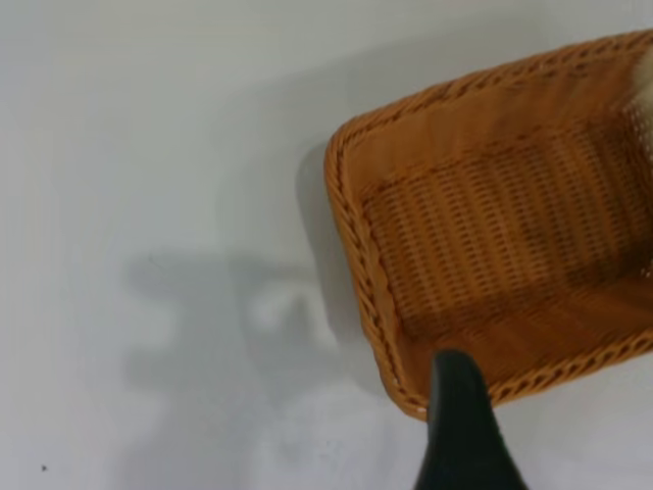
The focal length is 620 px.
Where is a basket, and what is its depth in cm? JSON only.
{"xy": [491, 226], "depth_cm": 48.4}
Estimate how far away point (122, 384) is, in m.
0.452
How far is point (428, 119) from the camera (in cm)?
41.8
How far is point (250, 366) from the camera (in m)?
0.466
